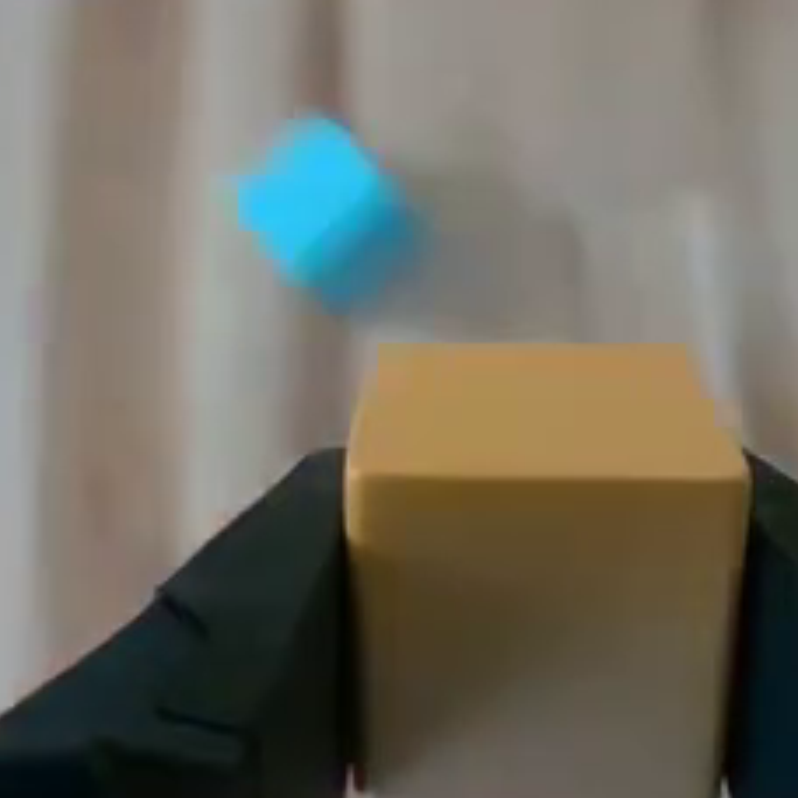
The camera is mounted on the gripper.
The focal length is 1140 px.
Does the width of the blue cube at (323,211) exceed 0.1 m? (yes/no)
no
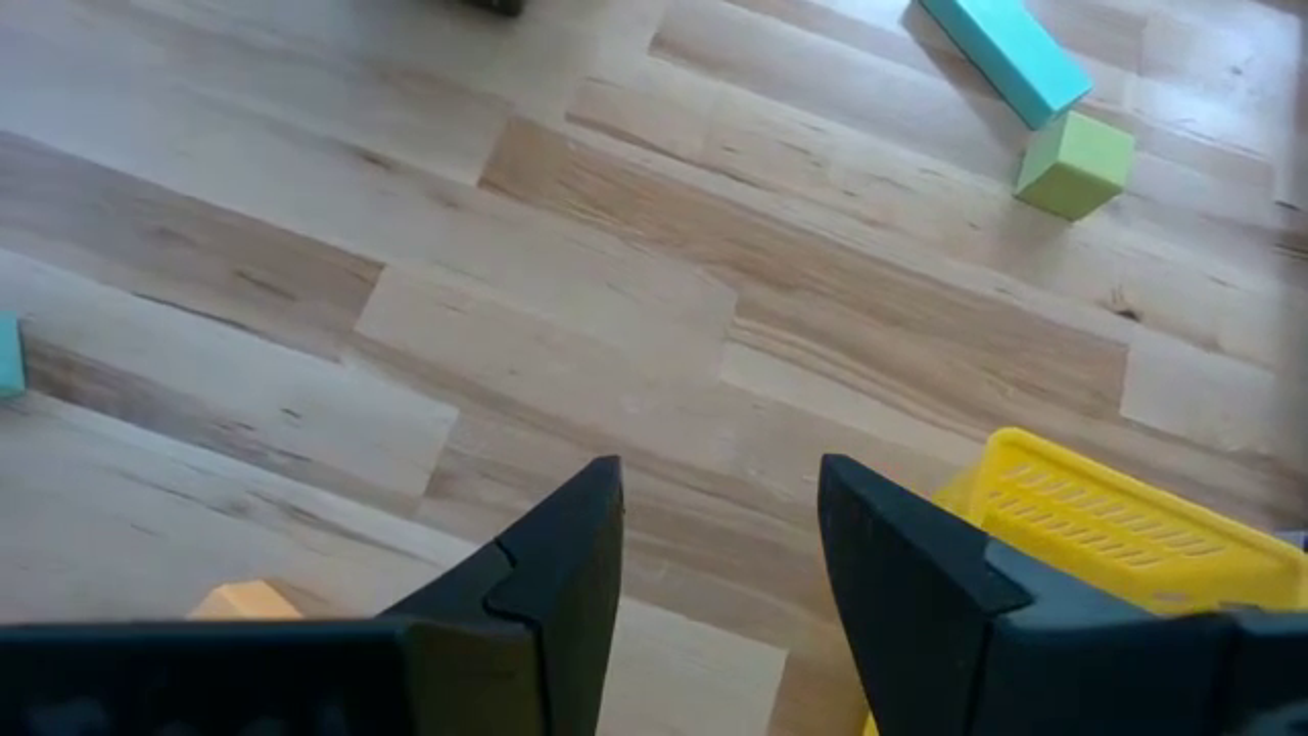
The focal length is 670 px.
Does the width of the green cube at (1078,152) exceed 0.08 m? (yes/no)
no
